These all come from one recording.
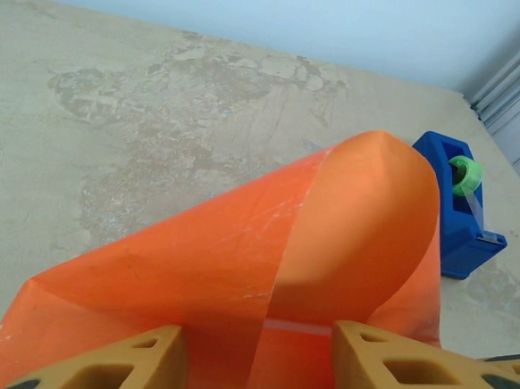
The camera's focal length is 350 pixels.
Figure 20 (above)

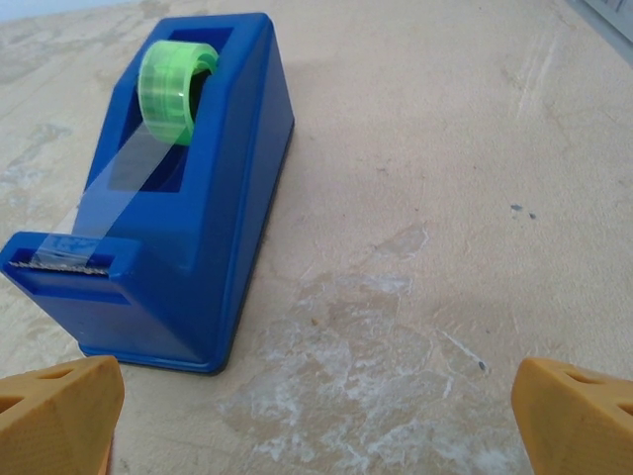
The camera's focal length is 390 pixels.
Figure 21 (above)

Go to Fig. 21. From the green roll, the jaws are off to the right as seen in the photo.
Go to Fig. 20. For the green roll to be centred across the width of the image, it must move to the left.
